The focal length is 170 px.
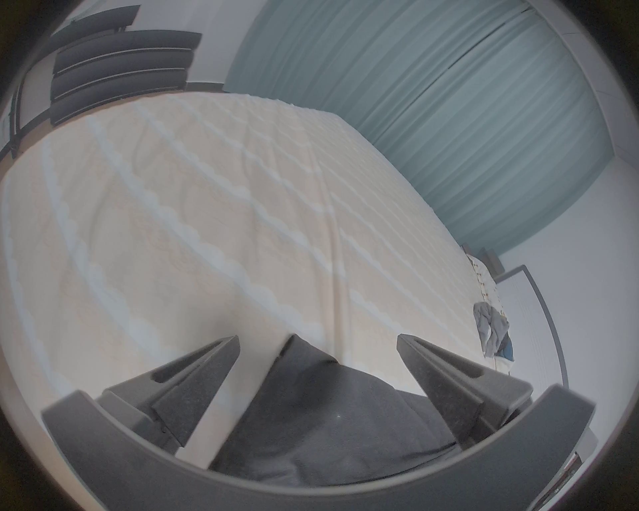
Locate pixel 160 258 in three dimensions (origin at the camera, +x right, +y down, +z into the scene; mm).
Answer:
(-119, 2, 102)

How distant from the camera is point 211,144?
7.49 inches

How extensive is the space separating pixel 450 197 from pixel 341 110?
115.5 cm

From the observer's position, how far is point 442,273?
0.460 meters

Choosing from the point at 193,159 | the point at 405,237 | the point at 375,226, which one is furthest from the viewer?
the point at 405,237

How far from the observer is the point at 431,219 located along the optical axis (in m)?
0.781

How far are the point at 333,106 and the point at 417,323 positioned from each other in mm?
1594

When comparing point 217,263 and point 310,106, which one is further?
point 310,106

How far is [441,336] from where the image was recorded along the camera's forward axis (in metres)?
0.282

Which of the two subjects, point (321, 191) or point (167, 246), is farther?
point (321, 191)

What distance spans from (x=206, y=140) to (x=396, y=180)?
2.654 feet

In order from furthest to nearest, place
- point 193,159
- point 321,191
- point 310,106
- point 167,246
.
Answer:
1. point 310,106
2. point 321,191
3. point 193,159
4. point 167,246

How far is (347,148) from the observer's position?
0.536 meters

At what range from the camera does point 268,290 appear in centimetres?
14.3

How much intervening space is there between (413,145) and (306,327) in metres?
1.511

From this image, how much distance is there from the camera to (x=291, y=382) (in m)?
0.109

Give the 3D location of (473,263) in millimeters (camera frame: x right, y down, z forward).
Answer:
(1301, 69, 1148)

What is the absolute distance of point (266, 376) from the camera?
106 millimetres

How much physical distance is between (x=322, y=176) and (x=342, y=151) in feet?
0.906

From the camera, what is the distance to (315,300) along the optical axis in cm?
16.5

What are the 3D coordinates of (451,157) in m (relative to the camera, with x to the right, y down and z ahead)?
(1.031, -0.763, 1.021)

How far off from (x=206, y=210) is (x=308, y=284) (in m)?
0.123

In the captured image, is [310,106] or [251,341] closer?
[251,341]
